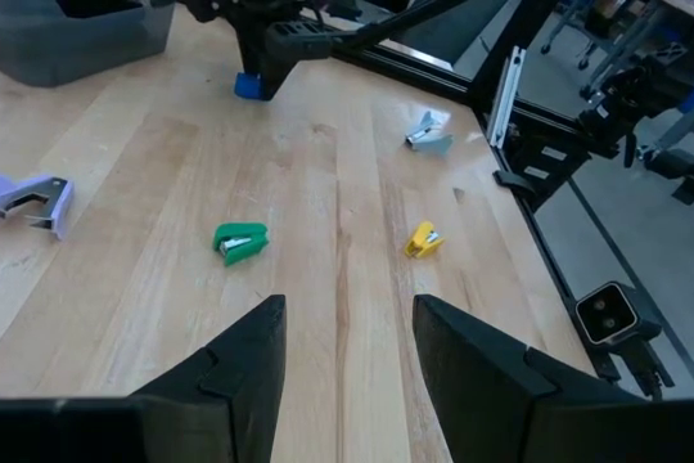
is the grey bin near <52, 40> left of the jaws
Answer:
yes
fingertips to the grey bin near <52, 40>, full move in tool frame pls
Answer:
left: 22.6 centimetres, up: 9.1 centimetres, forward: 28.0 centimetres
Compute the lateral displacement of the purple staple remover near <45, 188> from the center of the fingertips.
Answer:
left: 18.6 centimetres
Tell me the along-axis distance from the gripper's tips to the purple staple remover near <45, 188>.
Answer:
around 17.0 centimetres
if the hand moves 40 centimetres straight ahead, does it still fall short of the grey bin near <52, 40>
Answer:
no
